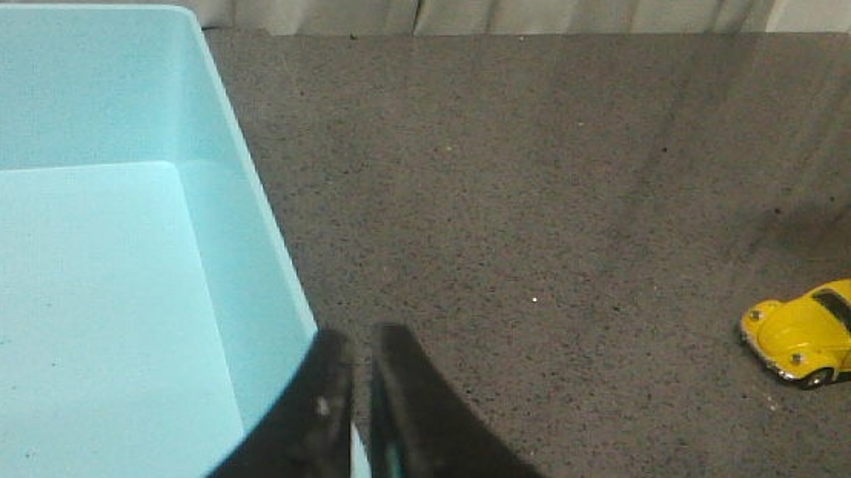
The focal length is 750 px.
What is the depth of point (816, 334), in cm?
40.1
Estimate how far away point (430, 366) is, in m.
0.10
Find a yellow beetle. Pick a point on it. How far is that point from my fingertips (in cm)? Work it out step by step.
Where the fingertips would meet: at (357, 418), depth ≈ 11.6 cm
Yellow beetle: at (801, 337), depth ≈ 40.2 cm
Ahead = object depth - fingertip depth = 40.2 - 11.6 = 28.6 cm
Right of the fingertips ≈ 23.2 cm
Down from the fingertips ≈ 3.8 cm
Straight-line distance = √(ahead² + right² + down²) = √(28.6² + 23.2² + 3.8²) = 37.0 cm
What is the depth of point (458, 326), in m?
0.41
